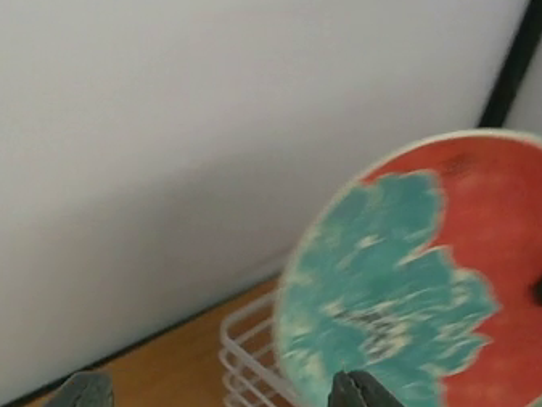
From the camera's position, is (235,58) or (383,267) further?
(235,58)

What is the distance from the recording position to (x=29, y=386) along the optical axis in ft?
1.907

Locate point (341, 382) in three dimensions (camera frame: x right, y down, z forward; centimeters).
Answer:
(1.0, 2.5, 9.0)

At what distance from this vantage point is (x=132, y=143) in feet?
1.668

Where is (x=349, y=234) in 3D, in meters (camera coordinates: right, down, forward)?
(0.045, 0.017, 0.371)

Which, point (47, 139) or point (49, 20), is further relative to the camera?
point (47, 139)

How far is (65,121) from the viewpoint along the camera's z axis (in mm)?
448

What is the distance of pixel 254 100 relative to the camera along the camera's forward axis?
0.591 m

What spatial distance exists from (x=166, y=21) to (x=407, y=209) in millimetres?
229

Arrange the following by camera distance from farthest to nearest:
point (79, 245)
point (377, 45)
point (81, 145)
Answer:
point (377, 45), point (79, 245), point (81, 145)

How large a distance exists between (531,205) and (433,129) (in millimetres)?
532

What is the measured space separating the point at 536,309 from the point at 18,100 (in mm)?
370

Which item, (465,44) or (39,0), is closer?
(39,0)

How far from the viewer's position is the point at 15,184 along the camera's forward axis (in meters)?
0.447

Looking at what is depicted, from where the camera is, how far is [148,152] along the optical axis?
527 mm

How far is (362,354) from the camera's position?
0.408m

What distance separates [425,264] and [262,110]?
10.25 inches

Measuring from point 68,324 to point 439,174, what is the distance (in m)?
0.372

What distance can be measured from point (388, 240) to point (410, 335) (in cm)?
7.3

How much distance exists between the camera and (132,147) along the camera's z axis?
0.511m

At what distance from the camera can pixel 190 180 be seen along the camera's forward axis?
1.927ft

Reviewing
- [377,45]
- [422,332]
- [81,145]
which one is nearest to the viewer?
[422,332]

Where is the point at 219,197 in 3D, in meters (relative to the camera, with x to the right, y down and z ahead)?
(-0.052, -0.007, 0.632)
